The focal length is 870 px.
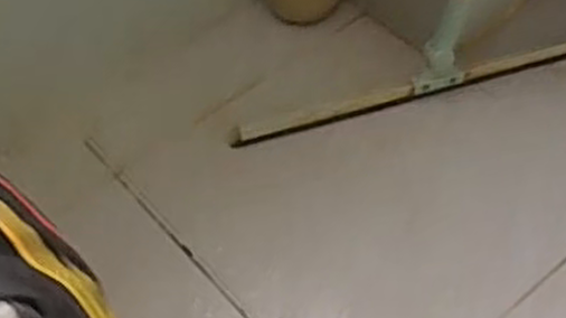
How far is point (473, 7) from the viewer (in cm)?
96.5

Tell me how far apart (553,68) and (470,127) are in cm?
15.5

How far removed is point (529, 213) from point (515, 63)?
217 millimetres

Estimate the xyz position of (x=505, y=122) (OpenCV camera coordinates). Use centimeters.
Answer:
(25.0, -4.1, 98.6)

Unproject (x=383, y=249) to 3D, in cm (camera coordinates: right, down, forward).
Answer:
(10.3, 9.3, 90.3)

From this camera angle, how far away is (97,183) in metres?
0.961

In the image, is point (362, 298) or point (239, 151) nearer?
point (362, 298)

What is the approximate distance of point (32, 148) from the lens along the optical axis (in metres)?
0.961

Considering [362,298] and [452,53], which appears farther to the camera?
[452,53]

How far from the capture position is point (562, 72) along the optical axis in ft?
3.442

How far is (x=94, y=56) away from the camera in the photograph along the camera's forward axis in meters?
0.977

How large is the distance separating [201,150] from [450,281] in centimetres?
31.1

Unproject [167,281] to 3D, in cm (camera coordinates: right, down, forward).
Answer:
(-11.8, 12.5, 89.2)

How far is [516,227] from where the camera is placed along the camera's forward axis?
910mm

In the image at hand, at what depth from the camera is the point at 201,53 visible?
107.5cm

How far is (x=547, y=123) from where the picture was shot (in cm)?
98.6

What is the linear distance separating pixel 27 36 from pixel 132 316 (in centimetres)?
30.9

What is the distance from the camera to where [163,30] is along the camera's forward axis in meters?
1.025

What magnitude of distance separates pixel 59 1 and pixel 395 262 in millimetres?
443

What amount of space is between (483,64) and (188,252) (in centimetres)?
41.5
